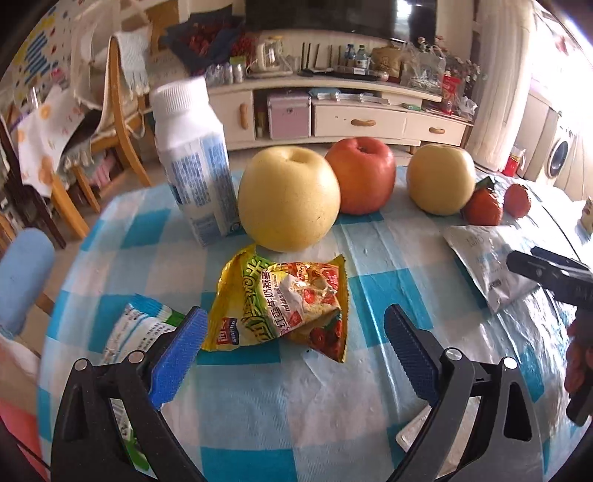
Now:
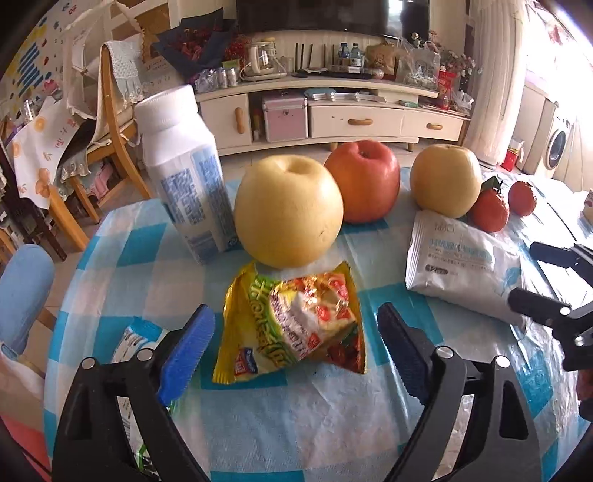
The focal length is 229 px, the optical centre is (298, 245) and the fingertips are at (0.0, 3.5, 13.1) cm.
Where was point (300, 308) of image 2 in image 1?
[288, 288]
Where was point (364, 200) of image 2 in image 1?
[360, 192]
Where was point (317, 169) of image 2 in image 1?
[317, 160]
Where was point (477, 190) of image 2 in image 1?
[471, 188]
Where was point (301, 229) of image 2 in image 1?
[300, 214]
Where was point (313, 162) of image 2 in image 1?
[314, 153]
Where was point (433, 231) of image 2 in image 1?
[427, 225]
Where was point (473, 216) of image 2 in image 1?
[467, 213]
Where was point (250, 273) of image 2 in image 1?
[249, 253]
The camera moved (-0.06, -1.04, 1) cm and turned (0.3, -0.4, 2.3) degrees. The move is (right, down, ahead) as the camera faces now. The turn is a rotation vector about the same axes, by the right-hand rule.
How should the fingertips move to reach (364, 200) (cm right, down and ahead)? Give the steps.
In image 1: (360, 192)
Lens distortion: small
Without the rotation = (360, 192) rotated by (-0.3, 0.4, -2.3) degrees = (359, 191)
Disparity in y = 191 - 200 = -9 px, too small to triangulate
Estimated depth ≈ 17.4 cm
Right of the camera ≈ 5.3 cm
Down from the camera ≈ -3.6 cm
Offset = (right, down, depth) - fingertips = (5.3, -3.6, 17.4) - (0.0, 3.5, 13.1) = (5.3, -7.1, 4.3) cm
Between the fingers? no
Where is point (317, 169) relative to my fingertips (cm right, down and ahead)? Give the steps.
In image 1: (317, 160)
Lens distortion: small
Without the rotation = (317, 160) rotated by (-0.3, 0.4, -2.3) degrees = (315, 161)
Disparity in y = 161 - 169 = -8 px, too small to triangulate
Estimated depth ≈ 14.4 cm
Right of the camera ≈ 1.3 cm
Down from the camera ≈ -4.9 cm
Offset = (right, down, depth) - fingertips = (1.3, -4.9, 14.4) - (0.0, 3.5, 13.1) = (1.3, -8.4, 1.3) cm
Between the fingers? no
